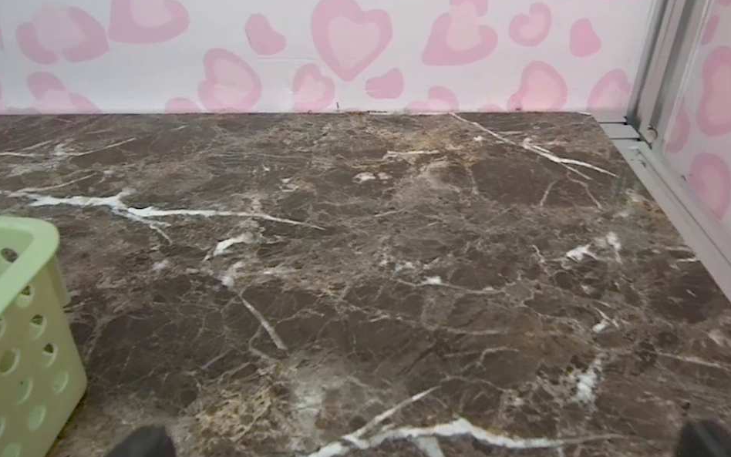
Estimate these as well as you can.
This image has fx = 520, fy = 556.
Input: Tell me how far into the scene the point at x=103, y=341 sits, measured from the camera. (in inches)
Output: 11
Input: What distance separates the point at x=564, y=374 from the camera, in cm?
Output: 26
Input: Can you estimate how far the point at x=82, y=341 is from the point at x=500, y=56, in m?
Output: 0.39
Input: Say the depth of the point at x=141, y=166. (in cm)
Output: 40
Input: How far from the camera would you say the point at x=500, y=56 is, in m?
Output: 0.47
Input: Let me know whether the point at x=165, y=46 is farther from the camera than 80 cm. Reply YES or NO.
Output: NO.
